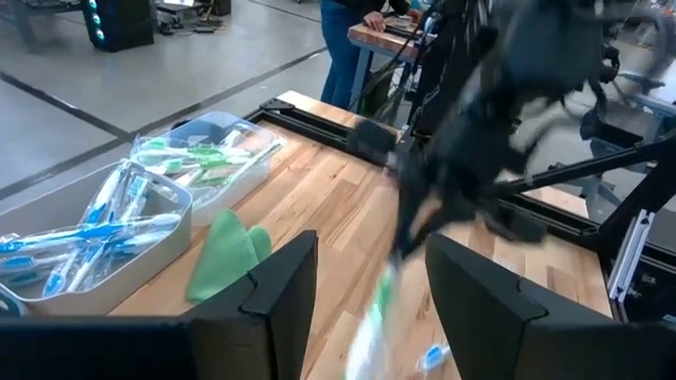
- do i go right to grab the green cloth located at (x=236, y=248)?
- No
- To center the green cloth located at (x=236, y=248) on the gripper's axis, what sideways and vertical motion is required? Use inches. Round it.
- Left: 6 in, then down: 7 in
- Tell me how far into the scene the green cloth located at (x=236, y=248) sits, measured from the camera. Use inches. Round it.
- 18 in
